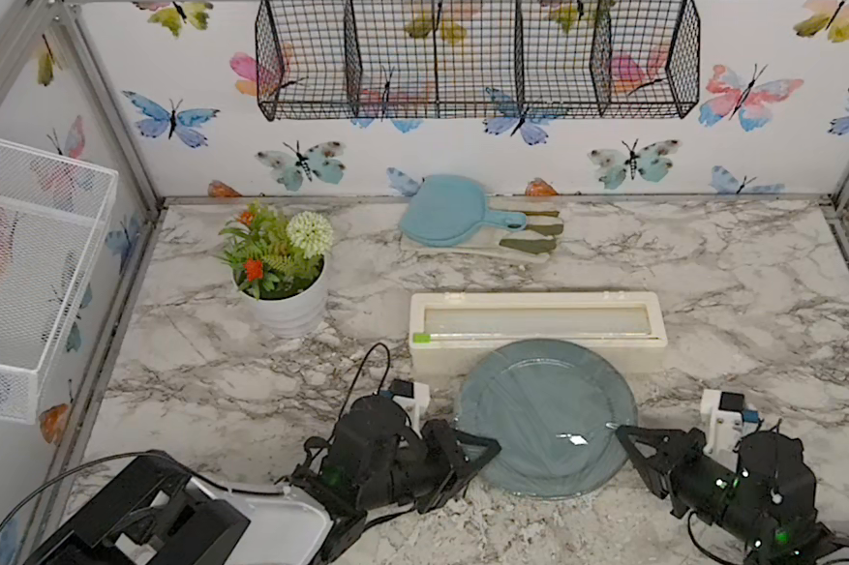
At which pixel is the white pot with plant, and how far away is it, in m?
(278, 266), 0.949 m
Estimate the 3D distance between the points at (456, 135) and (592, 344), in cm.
42.3
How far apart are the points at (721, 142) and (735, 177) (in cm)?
10.5
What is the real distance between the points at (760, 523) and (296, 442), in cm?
56.7
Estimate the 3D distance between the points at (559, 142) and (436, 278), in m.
0.30
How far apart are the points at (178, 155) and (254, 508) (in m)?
0.80
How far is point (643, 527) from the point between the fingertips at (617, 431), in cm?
13.1
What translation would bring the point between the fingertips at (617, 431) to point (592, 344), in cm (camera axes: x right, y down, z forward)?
-1.1, -9.2, 10.0
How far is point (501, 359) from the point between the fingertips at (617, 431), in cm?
17.1
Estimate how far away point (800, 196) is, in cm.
125.6
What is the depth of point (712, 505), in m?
0.75
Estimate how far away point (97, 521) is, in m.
0.47
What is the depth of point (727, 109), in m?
1.14
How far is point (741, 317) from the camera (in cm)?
108.3
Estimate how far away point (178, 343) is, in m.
1.06
